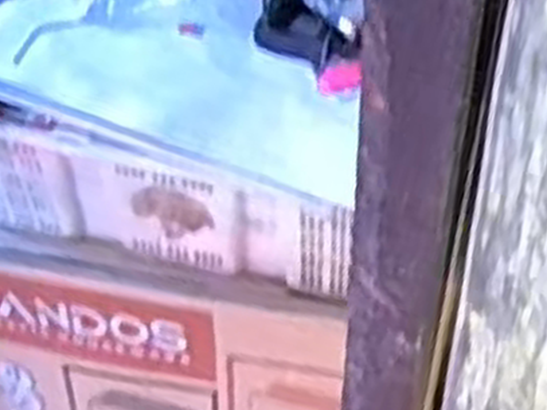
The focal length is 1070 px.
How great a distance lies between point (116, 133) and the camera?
90.9 centimetres

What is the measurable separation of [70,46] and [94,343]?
282 mm

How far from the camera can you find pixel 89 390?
3.577ft

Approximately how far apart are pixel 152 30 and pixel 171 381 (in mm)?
339

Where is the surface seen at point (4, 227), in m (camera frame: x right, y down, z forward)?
(-0.266, 0.023, 1.061)

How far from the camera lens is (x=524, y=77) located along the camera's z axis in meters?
0.182

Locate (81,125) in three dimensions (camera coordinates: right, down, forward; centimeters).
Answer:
(-16.6, -6.8, 93.4)

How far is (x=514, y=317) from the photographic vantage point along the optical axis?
21.7cm

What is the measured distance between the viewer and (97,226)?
1.024m

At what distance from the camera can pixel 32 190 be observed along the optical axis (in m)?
0.997

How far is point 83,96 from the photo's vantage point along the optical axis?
0.926 m

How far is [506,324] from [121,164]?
0.728 meters

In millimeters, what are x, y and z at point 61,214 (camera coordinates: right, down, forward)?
(-202, 9, 1024)

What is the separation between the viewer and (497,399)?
0.766 ft

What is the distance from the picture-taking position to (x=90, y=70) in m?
0.949
